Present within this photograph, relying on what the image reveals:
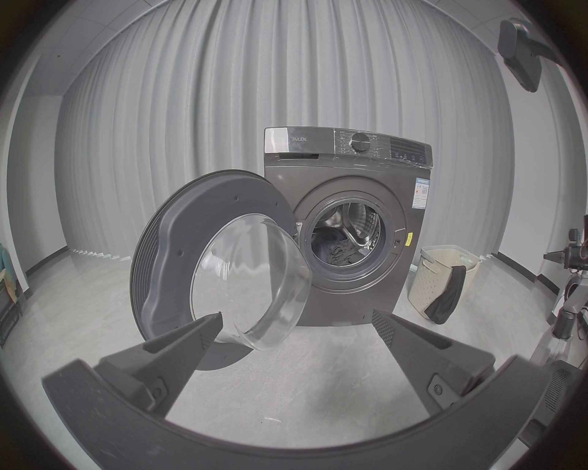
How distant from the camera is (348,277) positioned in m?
0.610

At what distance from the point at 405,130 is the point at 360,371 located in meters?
1.397

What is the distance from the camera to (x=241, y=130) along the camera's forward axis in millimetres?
860

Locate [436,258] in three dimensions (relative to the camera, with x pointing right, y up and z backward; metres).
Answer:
(0.893, -0.151, -0.786)

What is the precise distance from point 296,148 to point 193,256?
0.398 m

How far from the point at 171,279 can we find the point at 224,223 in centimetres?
11.7

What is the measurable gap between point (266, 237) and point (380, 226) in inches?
17.42

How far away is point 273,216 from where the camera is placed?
0.375 meters

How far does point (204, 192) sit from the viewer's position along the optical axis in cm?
20.8

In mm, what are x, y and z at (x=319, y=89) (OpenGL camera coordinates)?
(165, 929, -796)

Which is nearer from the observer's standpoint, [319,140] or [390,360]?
[319,140]

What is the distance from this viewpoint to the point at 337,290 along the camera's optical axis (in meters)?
0.630

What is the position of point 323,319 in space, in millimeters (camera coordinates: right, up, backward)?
(139, -406, -690)

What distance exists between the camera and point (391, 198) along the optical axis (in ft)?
1.610

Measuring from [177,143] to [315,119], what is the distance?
0.927 metres

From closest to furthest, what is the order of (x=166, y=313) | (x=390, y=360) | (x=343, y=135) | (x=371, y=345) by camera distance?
1. (x=166, y=313)
2. (x=343, y=135)
3. (x=390, y=360)
4. (x=371, y=345)

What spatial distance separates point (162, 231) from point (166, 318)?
0.124 meters

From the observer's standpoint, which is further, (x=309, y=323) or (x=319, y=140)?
(x=309, y=323)

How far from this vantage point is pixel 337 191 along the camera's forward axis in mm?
496

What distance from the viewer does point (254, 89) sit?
763mm

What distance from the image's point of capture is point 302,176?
475mm

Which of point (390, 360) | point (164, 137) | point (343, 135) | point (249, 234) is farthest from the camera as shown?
point (164, 137)

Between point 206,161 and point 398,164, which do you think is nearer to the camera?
point 398,164
